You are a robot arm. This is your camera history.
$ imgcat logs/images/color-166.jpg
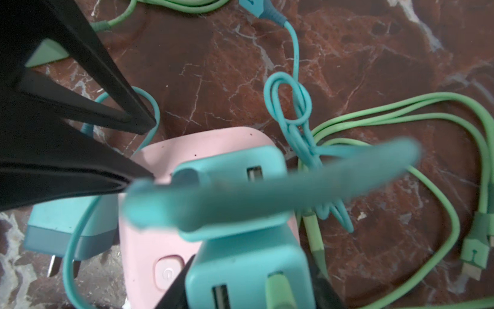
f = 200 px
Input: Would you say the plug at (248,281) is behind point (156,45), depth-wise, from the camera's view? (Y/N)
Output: N
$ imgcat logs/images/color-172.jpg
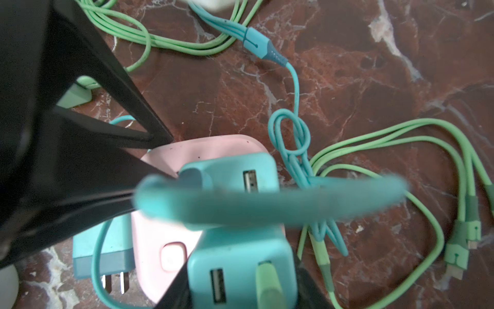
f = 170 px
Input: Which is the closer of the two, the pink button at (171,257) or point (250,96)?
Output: the pink button at (171,257)
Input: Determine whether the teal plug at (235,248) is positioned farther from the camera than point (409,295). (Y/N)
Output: N
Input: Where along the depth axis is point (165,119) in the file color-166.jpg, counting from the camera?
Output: about 15.2 centimetres
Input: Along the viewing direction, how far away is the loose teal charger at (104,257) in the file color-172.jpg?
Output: about 11.3 centimetres
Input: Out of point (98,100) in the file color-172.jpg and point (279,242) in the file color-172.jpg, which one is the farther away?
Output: point (98,100) in the file color-172.jpg
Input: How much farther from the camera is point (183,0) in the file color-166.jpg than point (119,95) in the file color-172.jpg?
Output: 6.9 centimetres
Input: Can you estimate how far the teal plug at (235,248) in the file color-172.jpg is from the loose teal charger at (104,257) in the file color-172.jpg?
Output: about 10.5 centimetres
